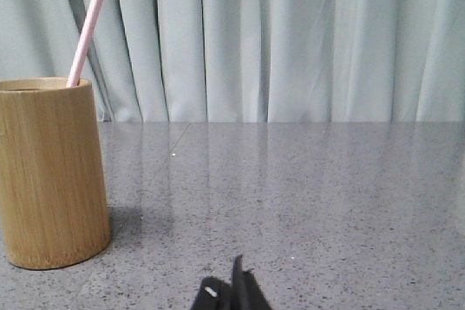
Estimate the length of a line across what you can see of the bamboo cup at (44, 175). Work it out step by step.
Real size ≈ 15.2 cm
Edges: (29, 78), (59, 267)
Apparent size = √((59 − 29)² + (267 − 78)²) = 191 px
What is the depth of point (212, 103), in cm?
76.4
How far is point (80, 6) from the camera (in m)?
0.71
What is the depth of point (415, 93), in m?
0.73
